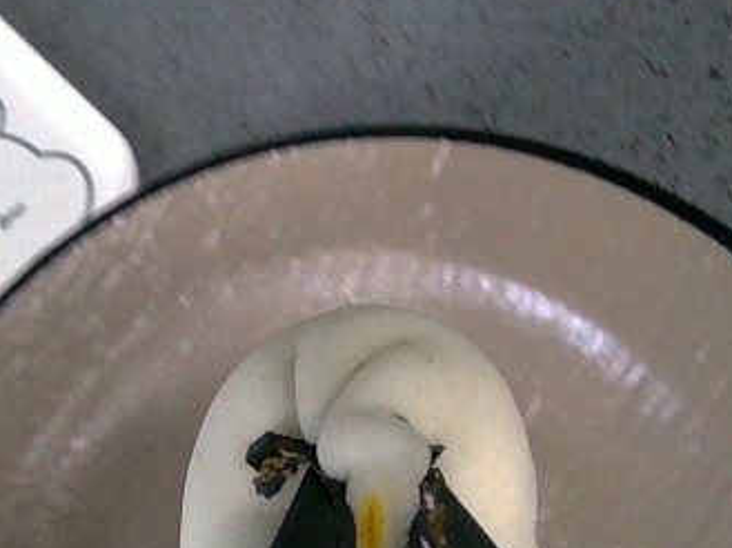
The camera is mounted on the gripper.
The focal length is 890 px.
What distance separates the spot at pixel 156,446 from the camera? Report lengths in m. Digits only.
0.211

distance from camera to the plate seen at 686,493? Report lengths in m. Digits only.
0.185

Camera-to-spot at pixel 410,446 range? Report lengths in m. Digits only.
0.091

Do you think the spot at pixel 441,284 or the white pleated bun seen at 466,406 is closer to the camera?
white pleated bun seen at 466,406

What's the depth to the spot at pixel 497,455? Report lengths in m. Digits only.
0.101

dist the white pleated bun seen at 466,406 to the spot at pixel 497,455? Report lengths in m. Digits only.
0.007

